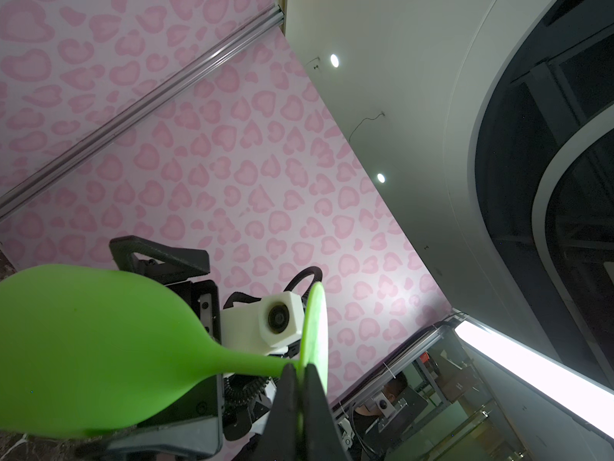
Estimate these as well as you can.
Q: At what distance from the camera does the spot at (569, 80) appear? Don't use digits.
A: One hundred sixty-three centimetres
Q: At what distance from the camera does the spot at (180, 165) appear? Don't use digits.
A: Seventy-four centimetres
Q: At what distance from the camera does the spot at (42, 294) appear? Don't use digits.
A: Twelve centimetres
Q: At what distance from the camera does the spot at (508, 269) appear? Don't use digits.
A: Two hundred thirty-eight centimetres
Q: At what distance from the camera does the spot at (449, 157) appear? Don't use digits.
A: Two hundred ten centimetres
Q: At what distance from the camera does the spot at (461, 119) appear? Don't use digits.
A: One hundred eighty-one centimetres
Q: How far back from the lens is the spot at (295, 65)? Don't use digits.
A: Seventy-seven centimetres
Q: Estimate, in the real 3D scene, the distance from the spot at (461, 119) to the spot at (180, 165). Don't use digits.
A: One hundred eighty-seven centimetres
